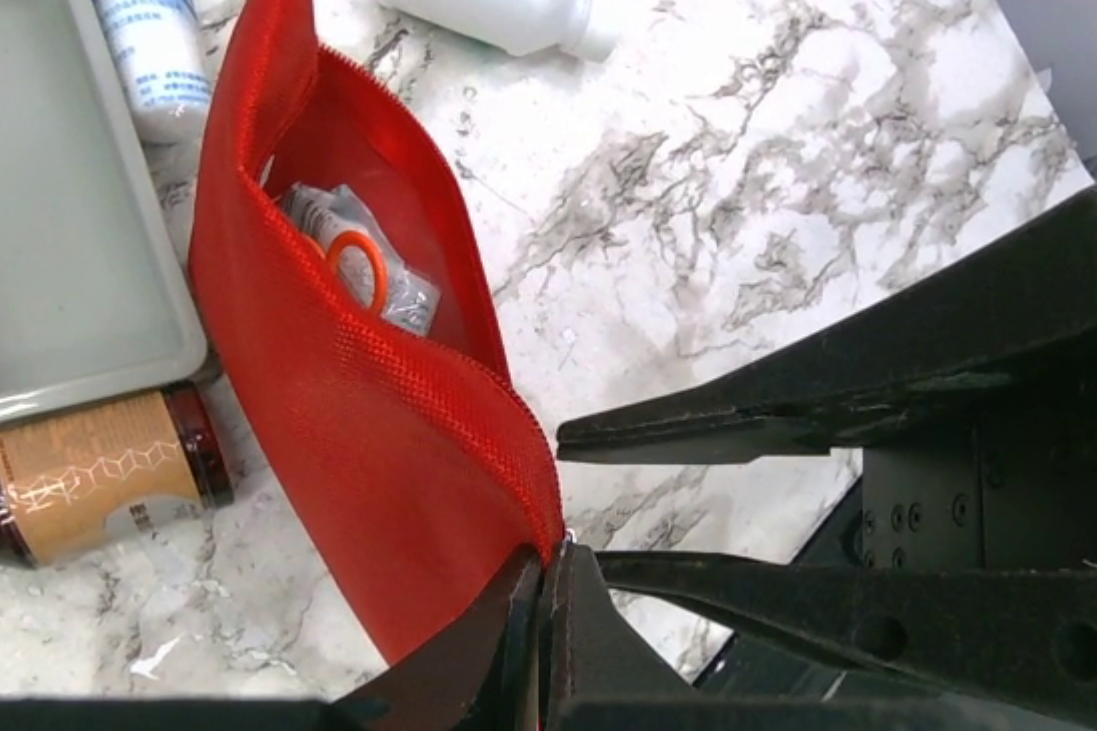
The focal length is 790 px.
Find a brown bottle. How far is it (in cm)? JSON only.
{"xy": [91, 473], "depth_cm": 23.3}
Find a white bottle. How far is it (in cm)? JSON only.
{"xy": [479, 3], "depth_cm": 31.3}
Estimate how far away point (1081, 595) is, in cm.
10.4
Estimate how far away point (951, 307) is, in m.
0.128
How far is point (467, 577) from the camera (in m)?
0.156
